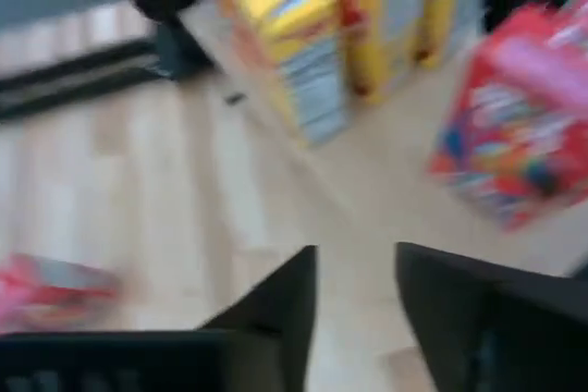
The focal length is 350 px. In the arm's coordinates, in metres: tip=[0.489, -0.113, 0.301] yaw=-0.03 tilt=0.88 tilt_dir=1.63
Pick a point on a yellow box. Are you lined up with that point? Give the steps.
Yellow box: pixel (380, 21)
Spot straight below the gripper: (364, 362)
Gap right in the picture ~ 0.023 m
Gap up in the picture ~ 0.166 m
Picture right, in the arm's axes = (cos(yaw), sin(yaw)) = (cos(-0.03), sin(-0.03)) = (1.000, -0.030)
Picture up, in the arm's axes = (-sin(yaw), cos(yaw)) = (0.030, 1.000)
Move = gap right * picture right + gap up * picture up = 0.023 * (1.000, -0.030) + 0.166 * (0.030, 1.000) = (0.028, 0.165) m
Target = tip + move = (0.489, -0.113) + (0.028, 0.165) = (0.517, 0.052) m
Length of the move = sqrt(0.028**2 + 0.165**2) = 0.167 m
Lined up (within 0.02 m)? 0.167 >= 0.02, so no
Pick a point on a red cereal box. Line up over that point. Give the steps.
Red cereal box: pixel (554, 126)
Spot straight below the gripper: (364, 362)
Gap right in the picture ~ 0.094 m
Gap up in the picture ~ 0.071 m
Picture right, in the arm's axes = (cos(yaw), sin(yaw)) = (cos(-0.03), sin(-0.03)) = (1.000, -0.030)
Picture up, in the arm's axes = (-sin(yaw), cos(yaw)) = (0.030, 1.000)
Move = gap right * picture right + gap up * picture up = 0.094 * (1.000, -0.030) + 0.071 * (0.030, 1.000) = (0.096, 0.068) m
Target = tip + move = (0.489, -0.113) + (0.096, 0.068) = (0.585, -0.045) m
Length of the move = sqrt(0.096**2 + 0.068**2) = 0.118 m
Lined up before the move (within 0.02 m)? 0.118 >= 0.02, so no
